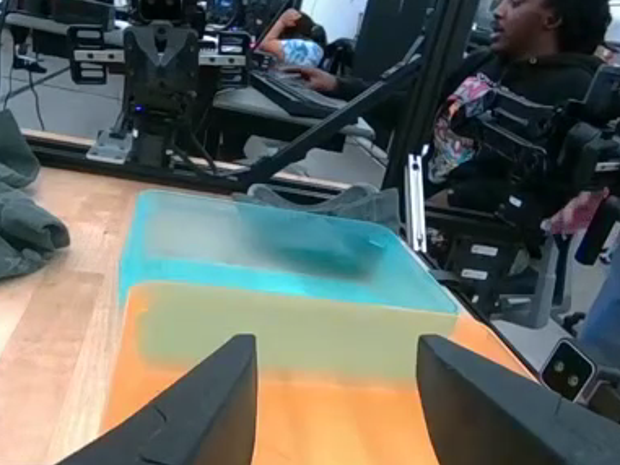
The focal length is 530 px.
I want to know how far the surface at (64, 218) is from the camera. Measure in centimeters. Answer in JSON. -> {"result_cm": 55.3}
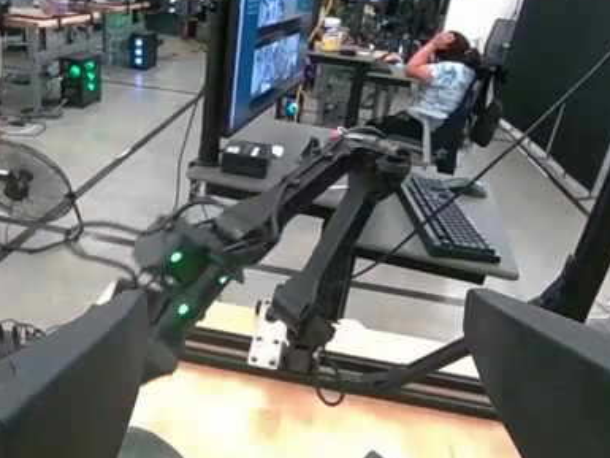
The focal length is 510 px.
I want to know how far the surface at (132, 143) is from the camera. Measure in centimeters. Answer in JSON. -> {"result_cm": 419.0}
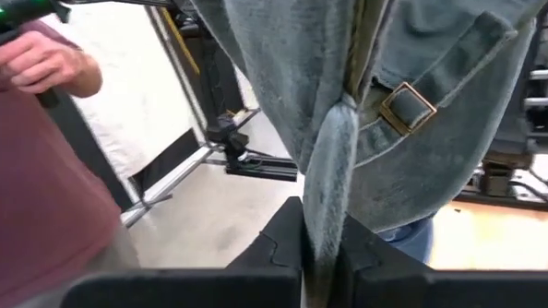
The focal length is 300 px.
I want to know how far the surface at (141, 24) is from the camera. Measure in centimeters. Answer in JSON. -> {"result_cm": 230.8}
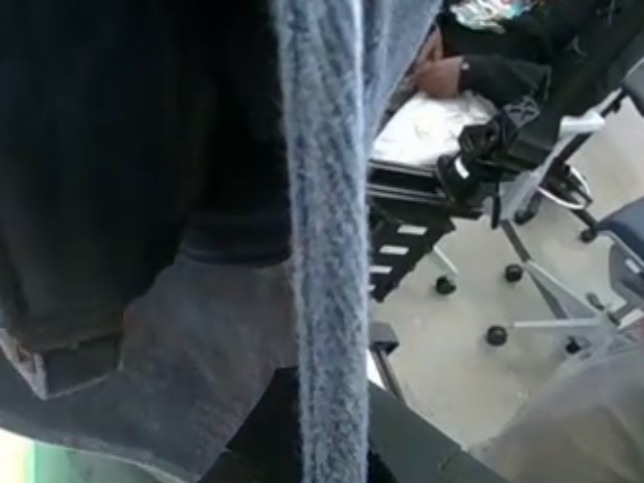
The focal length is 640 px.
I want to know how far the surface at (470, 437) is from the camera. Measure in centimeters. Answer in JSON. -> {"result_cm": 187.1}
